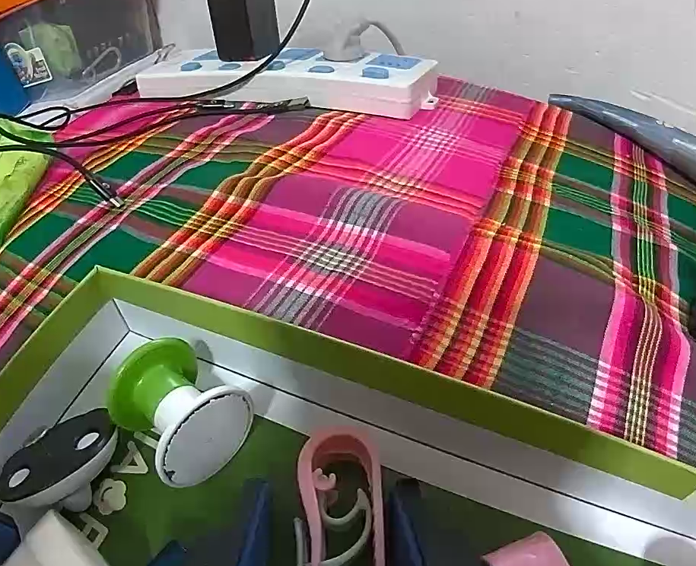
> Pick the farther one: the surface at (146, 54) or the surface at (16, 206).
surface at (146, 54)
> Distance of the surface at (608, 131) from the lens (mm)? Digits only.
310
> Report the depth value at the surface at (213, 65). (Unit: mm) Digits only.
349
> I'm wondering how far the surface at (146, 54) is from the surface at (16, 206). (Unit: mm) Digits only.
391
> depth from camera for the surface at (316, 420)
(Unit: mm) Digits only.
138
